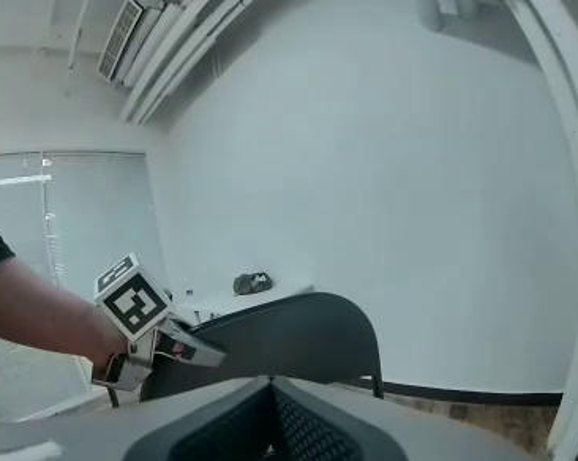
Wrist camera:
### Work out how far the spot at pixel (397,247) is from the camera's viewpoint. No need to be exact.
1.2 meters

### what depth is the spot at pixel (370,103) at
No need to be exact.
1.2 meters

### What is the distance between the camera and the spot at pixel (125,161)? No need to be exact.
2.2 meters

